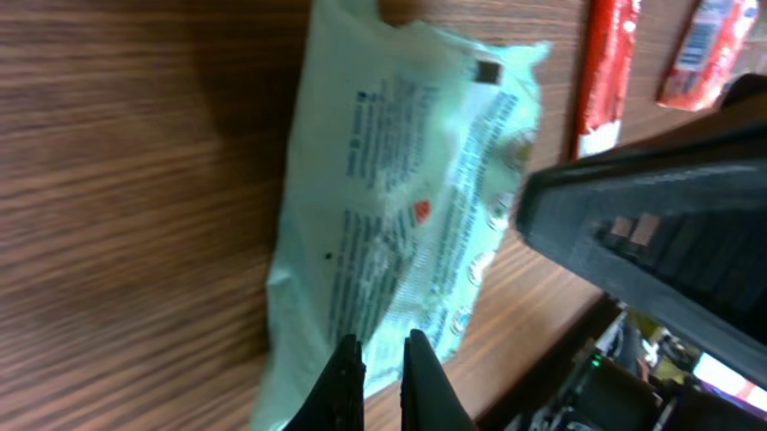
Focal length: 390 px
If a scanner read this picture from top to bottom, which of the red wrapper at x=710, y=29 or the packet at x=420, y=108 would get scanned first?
the red wrapper
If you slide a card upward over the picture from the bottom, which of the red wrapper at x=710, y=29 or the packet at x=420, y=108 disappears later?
the red wrapper
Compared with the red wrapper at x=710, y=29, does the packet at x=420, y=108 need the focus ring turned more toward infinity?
no
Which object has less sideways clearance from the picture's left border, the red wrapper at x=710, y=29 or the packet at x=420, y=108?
the packet
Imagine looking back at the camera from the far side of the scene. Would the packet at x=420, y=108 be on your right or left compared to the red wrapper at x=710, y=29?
right
